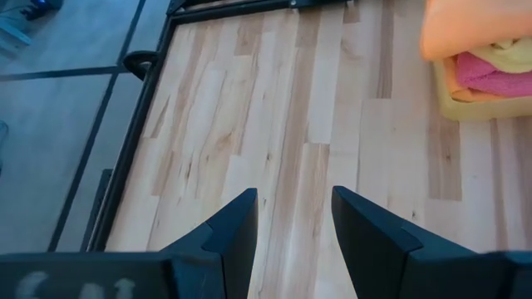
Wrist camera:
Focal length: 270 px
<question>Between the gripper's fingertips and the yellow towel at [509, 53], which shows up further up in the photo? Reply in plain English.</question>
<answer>In the photo, the yellow towel at [509, 53] appears further up.</answer>
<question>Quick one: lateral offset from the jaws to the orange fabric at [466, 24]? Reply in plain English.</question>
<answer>The side offset from the fingertips to the orange fabric at [466, 24] works out to 219 millimeters right.</answer>
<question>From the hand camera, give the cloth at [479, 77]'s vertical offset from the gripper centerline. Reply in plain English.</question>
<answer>Viewed through the wrist-mounted camera, the cloth at [479, 77] is displaced vertically from the gripper's boresight by 29 millimeters up.</answer>
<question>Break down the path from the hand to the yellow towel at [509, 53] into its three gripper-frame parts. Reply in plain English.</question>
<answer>The displacement from the fingertips to the yellow towel at [509, 53] in the end-effector frame is 270 millimeters right, 58 millimeters up and 237 millimeters forward.</answer>
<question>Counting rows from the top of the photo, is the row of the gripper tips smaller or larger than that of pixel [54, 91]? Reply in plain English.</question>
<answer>The row number is larger for the gripper tips.</answer>
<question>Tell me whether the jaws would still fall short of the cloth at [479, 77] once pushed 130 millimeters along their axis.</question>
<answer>Yes.</answer>
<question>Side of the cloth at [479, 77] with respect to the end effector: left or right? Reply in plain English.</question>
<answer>With the gripper as reference, the cloth at [479, 77] sits to the right.</answer>
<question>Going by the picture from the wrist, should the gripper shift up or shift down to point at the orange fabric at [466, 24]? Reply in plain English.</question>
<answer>For pointing at the orange fabric at [466, 24], the required shift in the wrist image is up.</answer>
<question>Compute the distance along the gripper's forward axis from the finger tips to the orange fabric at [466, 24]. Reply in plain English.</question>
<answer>Along where the gripper points, the separation between its tips and the orange fabric at [466, 24] is 246 millimeters.</answer>
